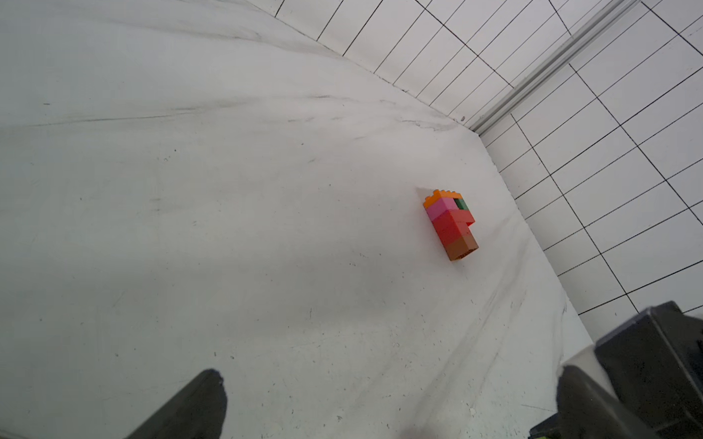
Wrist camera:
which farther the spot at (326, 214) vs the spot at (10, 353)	The spot at (326, 214)
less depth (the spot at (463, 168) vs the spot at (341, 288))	The spot at (341, 288)
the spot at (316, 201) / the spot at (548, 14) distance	0.645 meters
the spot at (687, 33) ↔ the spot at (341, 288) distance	0.812 meters
